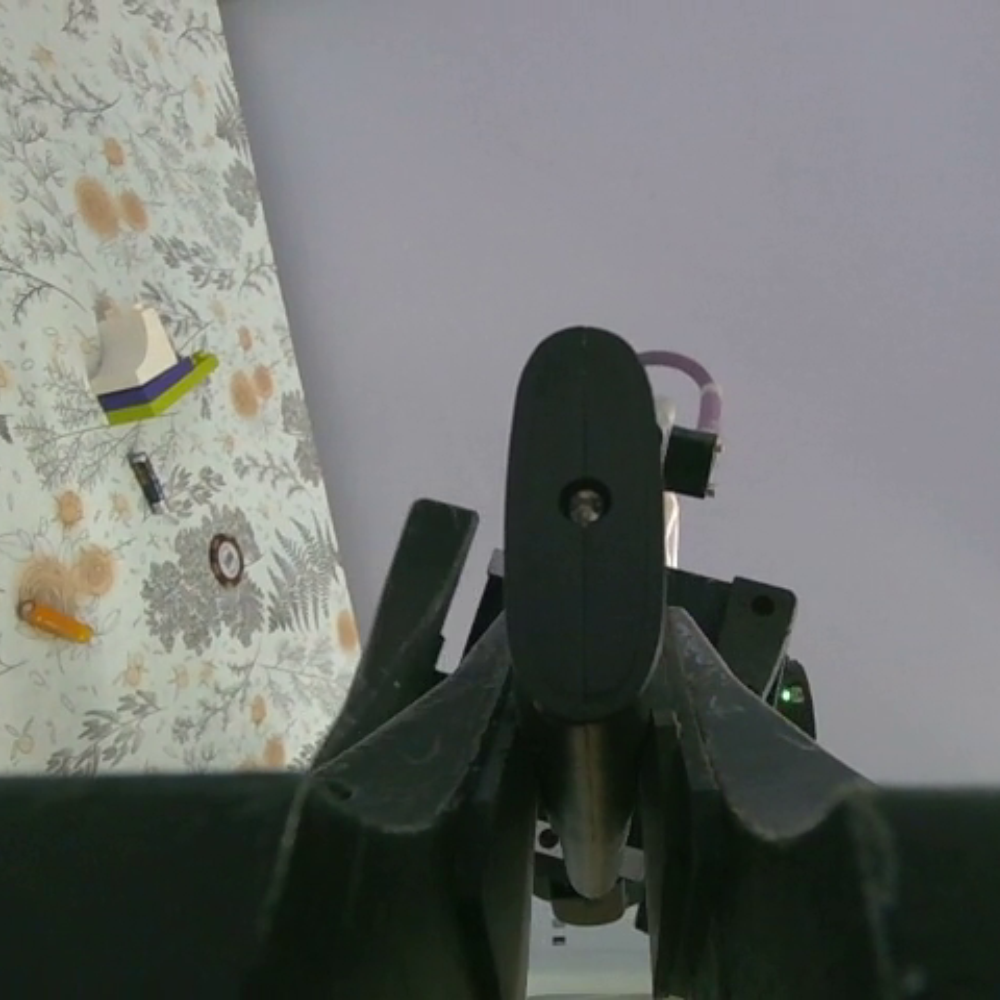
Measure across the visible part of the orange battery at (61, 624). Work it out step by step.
Real size ≈ 4.0 cm
Opposite edges: (20, 608), (89, 636)
Apparent size = √((89 − 20)² + (636 − 608)²) = 74 px
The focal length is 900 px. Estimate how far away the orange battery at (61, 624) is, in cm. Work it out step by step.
Depth = focal length × real size ÷ apparent size = 900 × 4.0 ÷ 74 = 48.6 cm
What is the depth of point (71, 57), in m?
0.579
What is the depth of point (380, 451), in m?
0.864
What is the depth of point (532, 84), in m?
0.806
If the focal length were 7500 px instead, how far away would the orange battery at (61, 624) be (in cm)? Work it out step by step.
Depth = focal length × real size ÷ apparent size = 7500 × 4.0 ÷ 74 = 405.4 cm
